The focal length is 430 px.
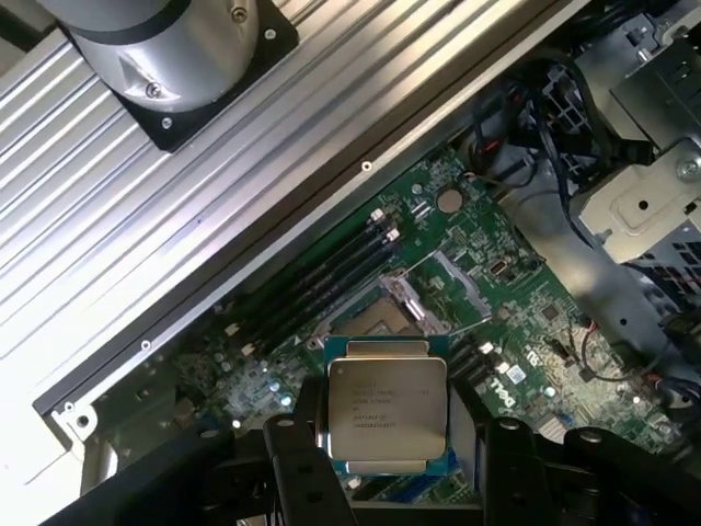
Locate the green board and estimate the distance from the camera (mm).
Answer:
(526,318), 348 mm

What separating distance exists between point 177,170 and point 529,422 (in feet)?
1.215

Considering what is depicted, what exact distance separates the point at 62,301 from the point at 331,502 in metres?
0.412

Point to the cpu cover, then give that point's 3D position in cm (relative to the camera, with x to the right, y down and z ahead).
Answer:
[460,283], at (9.0, 1.2, 35.0)

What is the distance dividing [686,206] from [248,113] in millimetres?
337

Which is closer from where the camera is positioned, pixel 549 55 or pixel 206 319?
pixel 549 55

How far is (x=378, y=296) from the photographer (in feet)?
1.146

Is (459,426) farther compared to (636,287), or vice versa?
(636,287)

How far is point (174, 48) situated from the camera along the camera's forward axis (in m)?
0.308

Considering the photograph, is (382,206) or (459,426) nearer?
(459,426)

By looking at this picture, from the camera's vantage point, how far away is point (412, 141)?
7.95 inches

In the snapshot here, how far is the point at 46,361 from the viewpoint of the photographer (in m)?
0.394

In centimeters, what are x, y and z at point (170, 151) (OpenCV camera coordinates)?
(-15.9, -10.3, 38.0)

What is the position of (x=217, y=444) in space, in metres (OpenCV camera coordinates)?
(-0.030, 0.040, 0.096)

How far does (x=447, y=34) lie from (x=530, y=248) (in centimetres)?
19.7

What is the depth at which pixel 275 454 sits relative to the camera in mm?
90

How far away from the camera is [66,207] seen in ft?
1.280

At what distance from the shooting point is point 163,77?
0.334 meters

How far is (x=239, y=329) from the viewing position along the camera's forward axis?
34.8 cm
